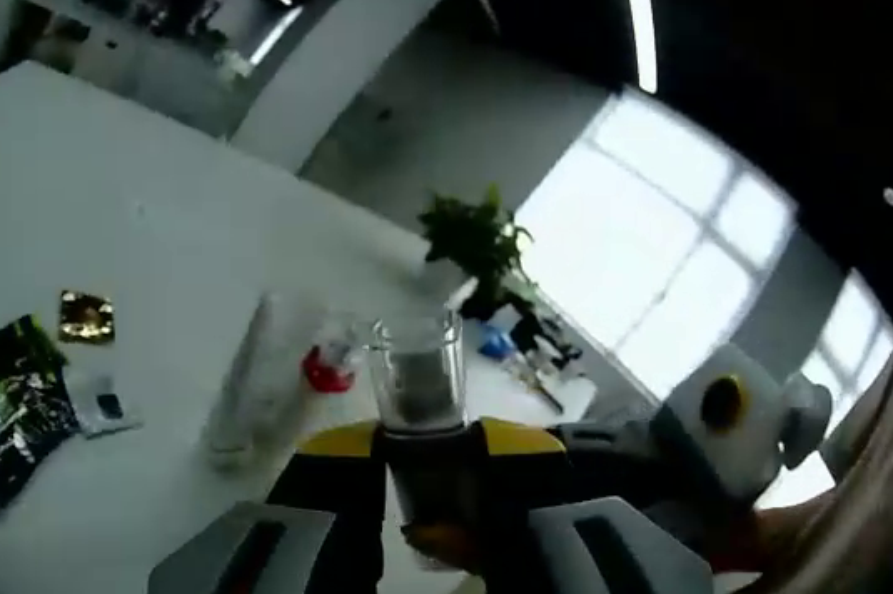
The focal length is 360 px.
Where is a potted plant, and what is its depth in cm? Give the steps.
Pixel: (476, 236)
Edge pixels: (443, 197), (503, 285)
Size in pixels = √((503 − 443)² + (285 − 197)²) = 107 px
Real size ≈ 32.3 cm
Depth = focal length × real size ÷ size in pixels = 360 × 32.3 ÷ 107 = 108.7 cm
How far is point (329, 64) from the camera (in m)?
2.31
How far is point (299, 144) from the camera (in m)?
2.70
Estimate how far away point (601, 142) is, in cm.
217.1
